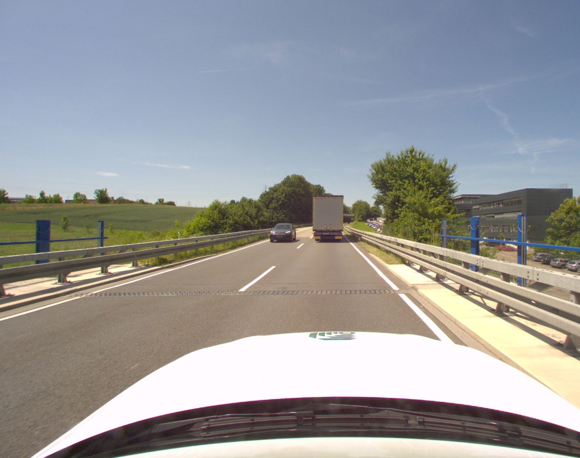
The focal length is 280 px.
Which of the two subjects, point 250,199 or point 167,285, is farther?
point 250,199

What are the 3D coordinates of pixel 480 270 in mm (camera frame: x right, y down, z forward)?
(3465, 744, 4753)

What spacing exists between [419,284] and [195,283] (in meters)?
5.63

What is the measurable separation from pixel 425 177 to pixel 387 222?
5694mm

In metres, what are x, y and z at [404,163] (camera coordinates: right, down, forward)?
(11.35, -6.37, 26.75)

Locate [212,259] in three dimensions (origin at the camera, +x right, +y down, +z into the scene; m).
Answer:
(-3.31, 1.34, 13.21)

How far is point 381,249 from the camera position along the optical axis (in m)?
13.7

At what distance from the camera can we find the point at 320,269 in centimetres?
947

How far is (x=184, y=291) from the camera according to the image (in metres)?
7.02

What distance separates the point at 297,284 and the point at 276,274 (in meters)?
1.93

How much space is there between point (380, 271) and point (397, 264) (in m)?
1.07

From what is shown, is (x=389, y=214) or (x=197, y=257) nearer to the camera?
(x=197, y=257)

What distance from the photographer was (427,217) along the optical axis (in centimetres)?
2138

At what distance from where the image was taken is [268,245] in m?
20.8

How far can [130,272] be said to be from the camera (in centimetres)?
965

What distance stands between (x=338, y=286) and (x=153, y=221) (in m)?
70.4

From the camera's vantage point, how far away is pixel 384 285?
6.70m

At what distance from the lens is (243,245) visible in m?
21.3

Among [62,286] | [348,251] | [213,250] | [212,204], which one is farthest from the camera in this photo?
[212,204]

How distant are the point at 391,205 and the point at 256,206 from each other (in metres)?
44.2

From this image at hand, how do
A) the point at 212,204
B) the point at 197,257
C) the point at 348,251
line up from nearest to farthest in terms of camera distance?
the point at 197,257
the point at 348,251
the point at 212,204

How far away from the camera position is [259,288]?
271 inches

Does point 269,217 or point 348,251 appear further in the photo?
point 269,217
